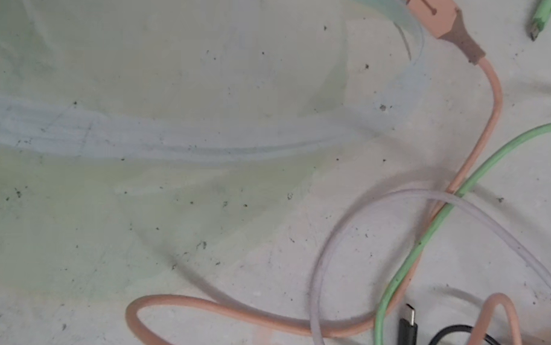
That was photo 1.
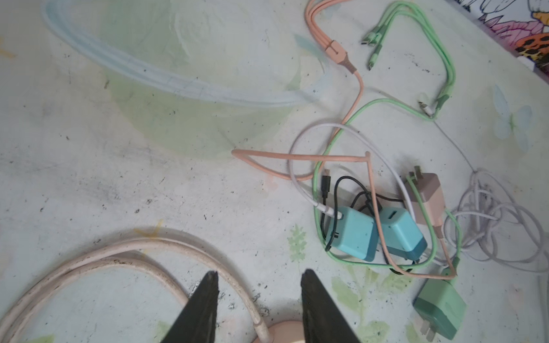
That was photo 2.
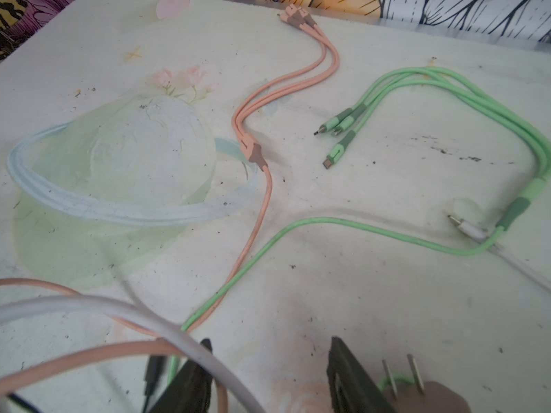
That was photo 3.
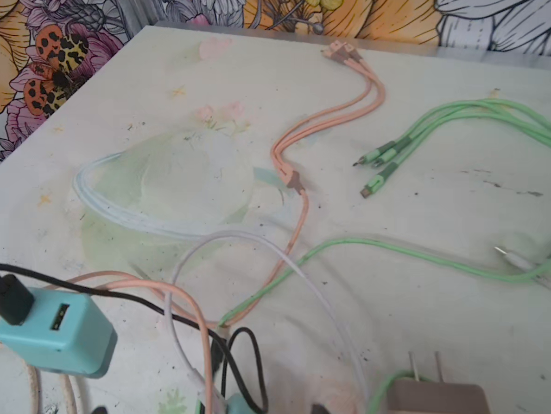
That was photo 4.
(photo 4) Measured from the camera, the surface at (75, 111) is 446 mm away.
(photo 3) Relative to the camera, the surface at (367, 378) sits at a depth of 66 mm.
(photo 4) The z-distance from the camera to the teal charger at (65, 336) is 109 mm.
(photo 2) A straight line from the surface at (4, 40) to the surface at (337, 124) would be 305 mm long.
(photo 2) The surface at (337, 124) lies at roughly 249 mm from the camera.
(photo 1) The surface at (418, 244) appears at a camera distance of 176 mm.
